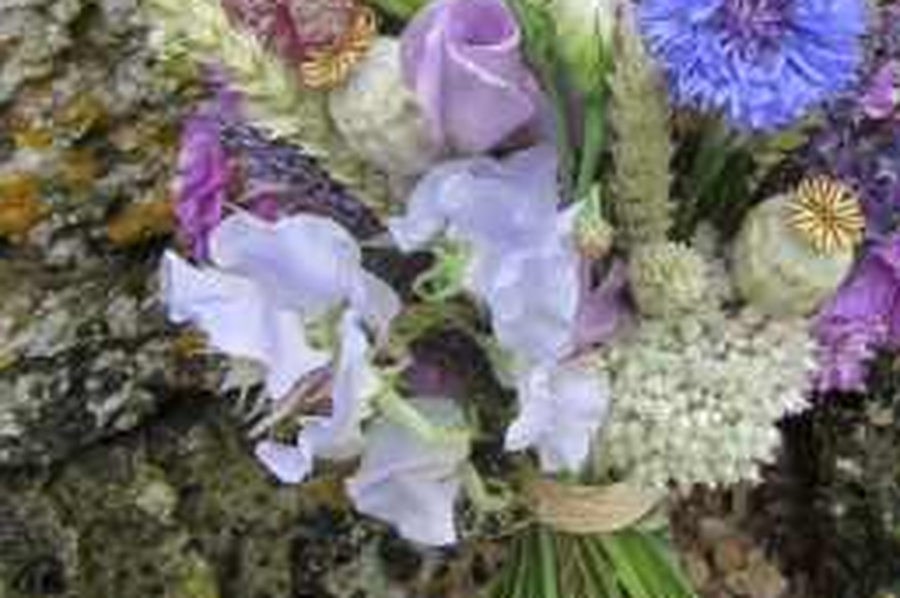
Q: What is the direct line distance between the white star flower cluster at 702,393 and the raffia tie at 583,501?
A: About 0.08 meters.
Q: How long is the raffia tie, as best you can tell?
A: 0.04 meters.
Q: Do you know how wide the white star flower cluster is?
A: Something like 0.06 meters.
